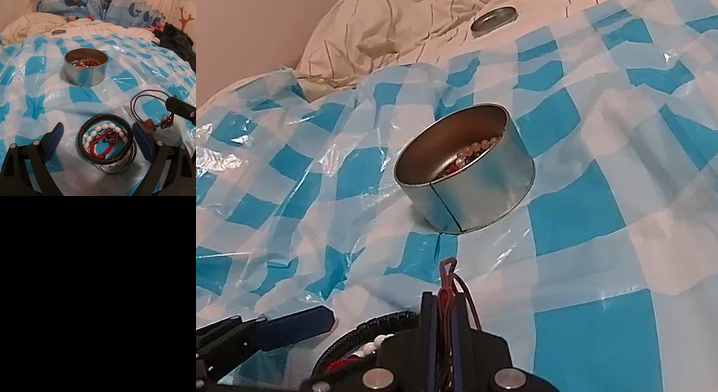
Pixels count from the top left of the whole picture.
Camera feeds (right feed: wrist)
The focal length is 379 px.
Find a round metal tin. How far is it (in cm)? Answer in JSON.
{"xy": [464, 176], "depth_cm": 24.8}
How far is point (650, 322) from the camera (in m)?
0.14
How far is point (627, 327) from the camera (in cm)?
14.4
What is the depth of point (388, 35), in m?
0.85
